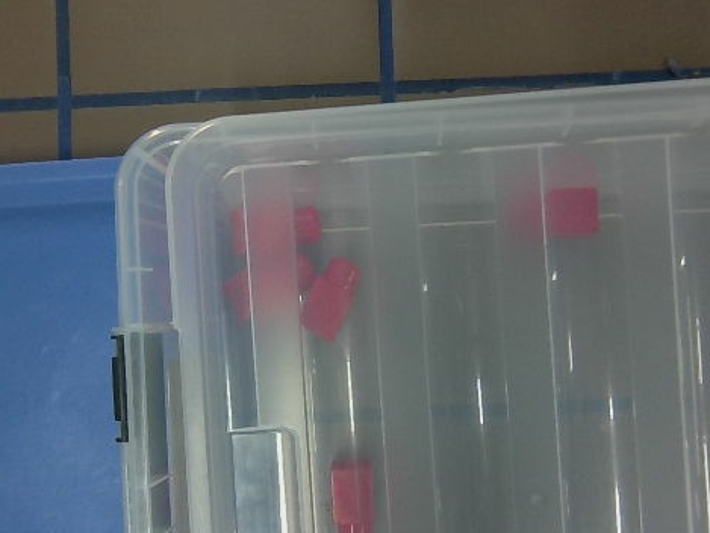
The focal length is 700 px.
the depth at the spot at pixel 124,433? Roughly 32.9 cm
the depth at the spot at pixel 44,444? Roughly 50.9 cm
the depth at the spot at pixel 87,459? Roughly 50.8 cm
